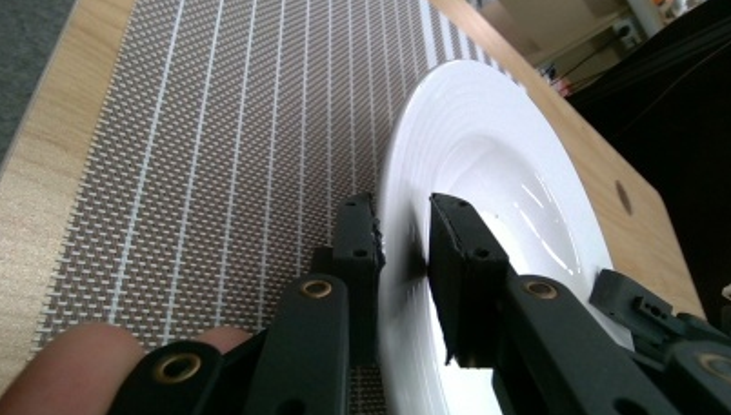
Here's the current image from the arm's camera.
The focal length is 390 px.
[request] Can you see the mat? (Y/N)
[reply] Y.
